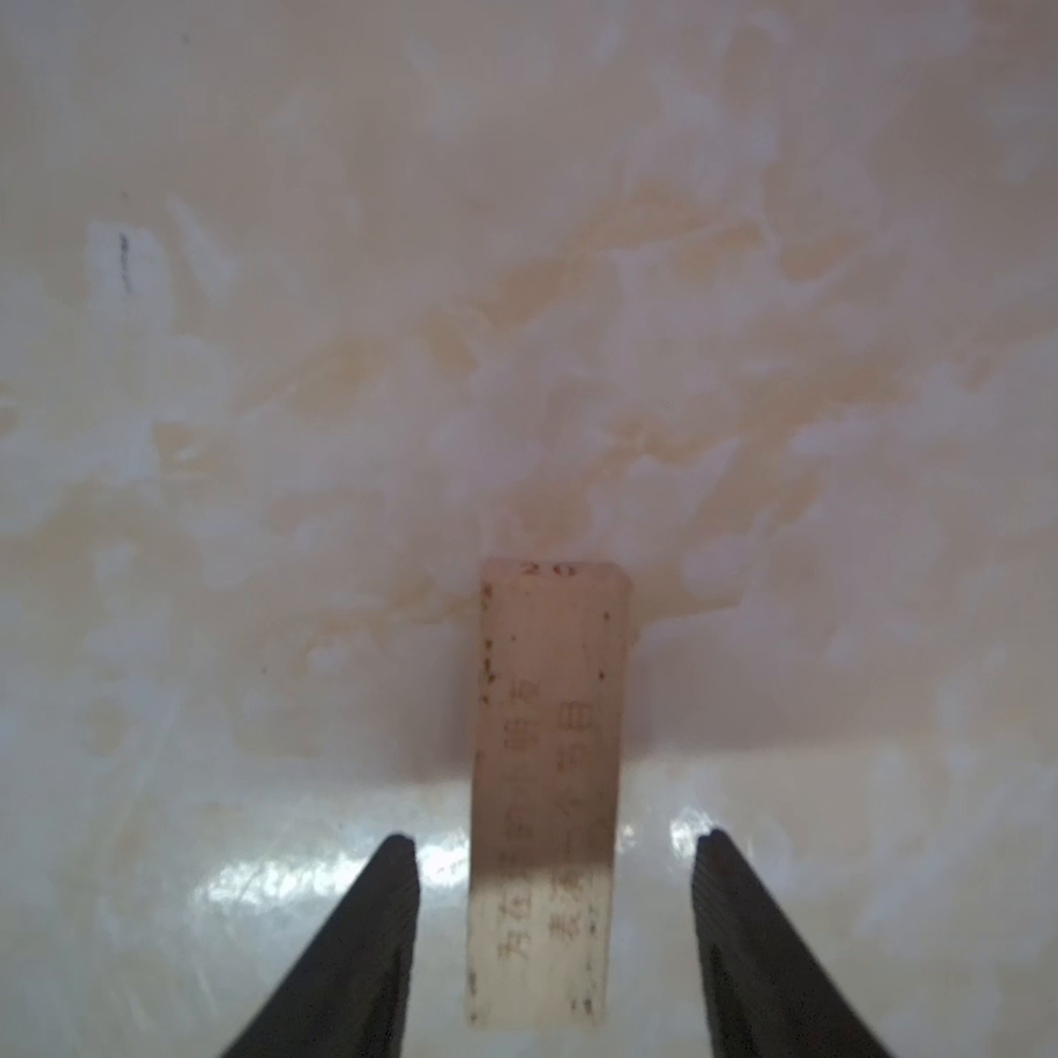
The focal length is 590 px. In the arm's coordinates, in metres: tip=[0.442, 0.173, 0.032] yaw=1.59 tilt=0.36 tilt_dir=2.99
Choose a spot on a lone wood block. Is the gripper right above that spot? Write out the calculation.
Lone wood block: at (544, 696)
Spot straight below the gripper: (548, 850)
Offset right in the image ≈ -0.001 m
Offset up in the image ≈ 0.026 m
Image right, in the arm's axes = (cos(yaw), sin(yaw)) = (cos(1.59), sin(1.59)) = (-0.019, 1.000)
Image up, in the arm's axes = (-sin(yaw), cos(yaw)) = (-1.000, -0.019)
Move = offset right * image right + offset up * image up = -0.001 * (-0.019, 1.000) + 0.026 * (-1.000, -0.019) = (-0.026, -0.001) m
Target = tip + move = (0.442, 0.173) + (-0.026, -0.001) = (0.416, 0.172) m
Length of the move = sqrt((-0.026)^2 + (-0.001)^2) = 0.026 m
Lined up (within 0.02 m)? 0.026 >= 0.02, so no
